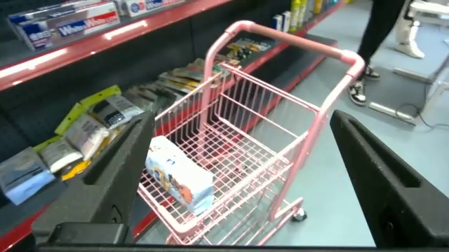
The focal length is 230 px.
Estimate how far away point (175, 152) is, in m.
0.61
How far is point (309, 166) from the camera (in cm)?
139.8
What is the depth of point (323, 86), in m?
1.93
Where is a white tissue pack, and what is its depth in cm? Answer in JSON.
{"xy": [186, 180], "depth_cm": 54.6}
